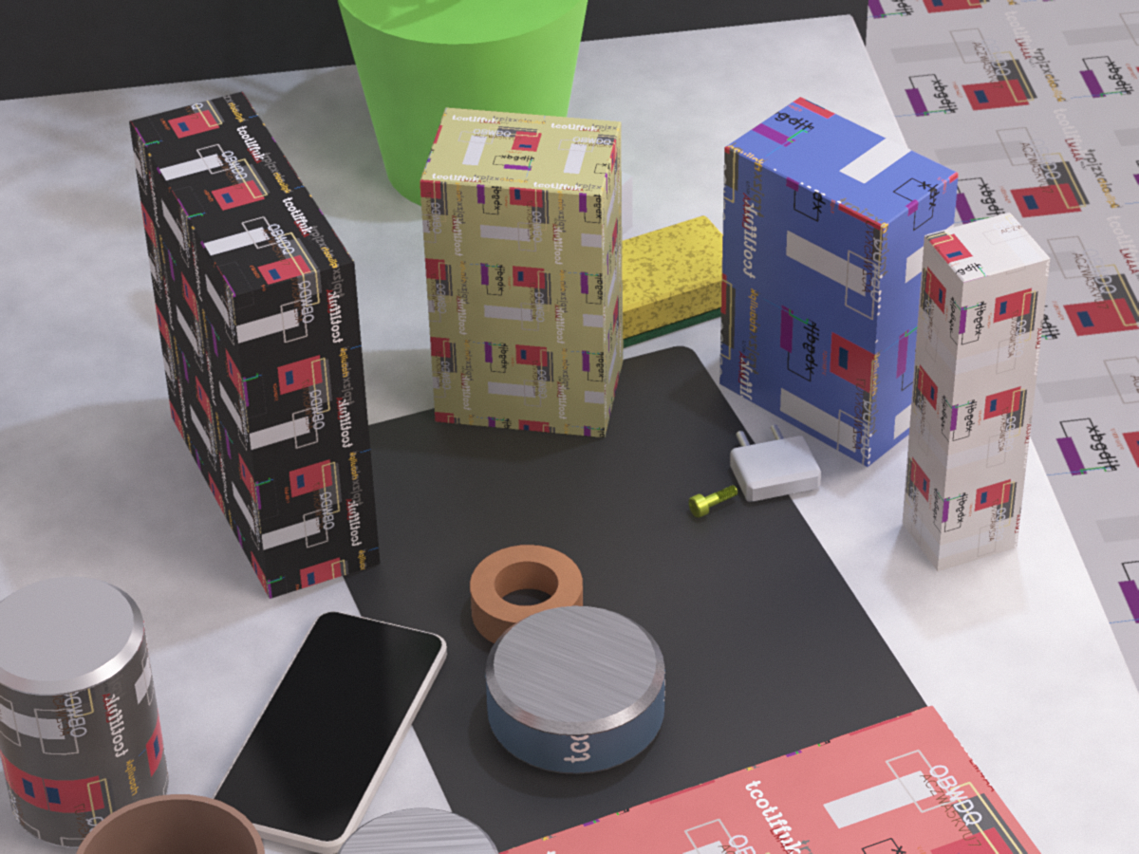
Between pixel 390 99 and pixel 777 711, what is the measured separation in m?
0.46

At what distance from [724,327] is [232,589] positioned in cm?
30.0

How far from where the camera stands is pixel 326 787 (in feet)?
4.39

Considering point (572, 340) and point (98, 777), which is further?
point (572, 340)

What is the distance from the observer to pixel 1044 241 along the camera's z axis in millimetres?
2898

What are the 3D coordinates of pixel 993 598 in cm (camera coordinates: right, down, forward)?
(21.2, 8.6, 143.8)

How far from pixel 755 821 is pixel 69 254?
587 mm

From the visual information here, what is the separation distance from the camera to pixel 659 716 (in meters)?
1.36

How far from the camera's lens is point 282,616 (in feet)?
4.72

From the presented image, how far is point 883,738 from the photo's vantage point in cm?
135.2

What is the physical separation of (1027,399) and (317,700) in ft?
1.23

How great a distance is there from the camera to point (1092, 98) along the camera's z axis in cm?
308.8

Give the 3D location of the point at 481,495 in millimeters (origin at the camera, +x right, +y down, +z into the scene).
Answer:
(-46, 36, 1502)

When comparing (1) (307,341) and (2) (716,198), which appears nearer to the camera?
(1) (307,341)

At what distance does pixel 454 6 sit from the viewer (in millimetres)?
1615

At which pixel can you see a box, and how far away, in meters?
[259,341], 1.341 meters

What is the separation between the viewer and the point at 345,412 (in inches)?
54.76

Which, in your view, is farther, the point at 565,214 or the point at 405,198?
the point at 405,198

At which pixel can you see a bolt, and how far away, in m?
(713, 499), 1.485 m
